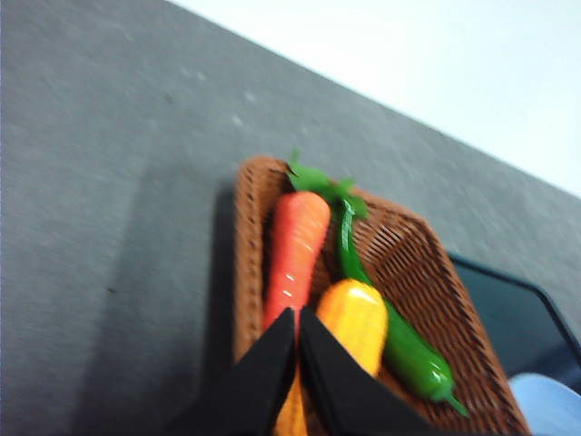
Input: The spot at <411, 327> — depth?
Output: approximately 31.0 centimeters
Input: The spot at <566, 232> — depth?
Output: approximately 80.3 centimeters
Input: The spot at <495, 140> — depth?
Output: approximately 90.5 centimeters
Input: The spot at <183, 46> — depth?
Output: approximately 54.7 centimeters
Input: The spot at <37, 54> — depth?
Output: approximately 38.1 centimeters
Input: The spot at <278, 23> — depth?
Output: approximately 67.2 centimeters
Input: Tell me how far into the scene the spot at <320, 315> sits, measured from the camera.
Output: approximately 26.9 centimeters
